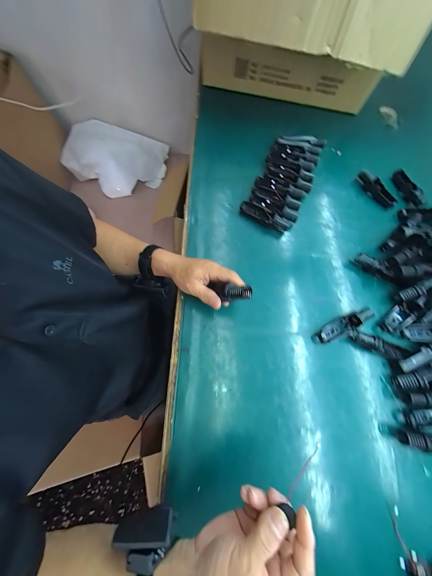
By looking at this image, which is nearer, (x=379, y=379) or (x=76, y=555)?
(x=76, y=555)

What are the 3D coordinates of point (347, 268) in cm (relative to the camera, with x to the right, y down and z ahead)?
(30.3, -4.5, 43.1)

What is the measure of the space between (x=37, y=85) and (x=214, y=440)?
1925mm

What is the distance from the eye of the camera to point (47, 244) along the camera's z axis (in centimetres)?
21.8

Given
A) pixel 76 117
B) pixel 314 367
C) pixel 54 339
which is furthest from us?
pixel 76 117

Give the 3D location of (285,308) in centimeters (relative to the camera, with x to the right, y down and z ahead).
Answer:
(14.5, 4.3, 39.1)

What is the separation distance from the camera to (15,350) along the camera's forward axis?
167mm

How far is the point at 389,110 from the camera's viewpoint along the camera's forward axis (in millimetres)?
548

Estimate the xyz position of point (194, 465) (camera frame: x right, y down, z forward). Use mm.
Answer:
(-35, 287, 304)

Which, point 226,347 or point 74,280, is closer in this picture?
point 74,280

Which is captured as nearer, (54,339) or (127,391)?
(54,339)

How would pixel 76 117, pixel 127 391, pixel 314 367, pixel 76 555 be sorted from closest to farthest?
pixel 76 555
pixel 314 367
pixel 127 391
pixel 76 117

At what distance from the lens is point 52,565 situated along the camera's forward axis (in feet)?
0.720

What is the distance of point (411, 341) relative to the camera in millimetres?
374

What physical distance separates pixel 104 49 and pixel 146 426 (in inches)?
69.54

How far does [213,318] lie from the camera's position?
37.6 centimetres

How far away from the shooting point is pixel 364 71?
1.590ft

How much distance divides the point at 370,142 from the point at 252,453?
947 millimetres

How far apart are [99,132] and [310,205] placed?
4.926ft

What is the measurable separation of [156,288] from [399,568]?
568 mm

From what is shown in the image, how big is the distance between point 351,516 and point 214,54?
1102 mm

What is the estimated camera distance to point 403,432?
314 millimetres

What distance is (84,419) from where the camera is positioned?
0.297 meters
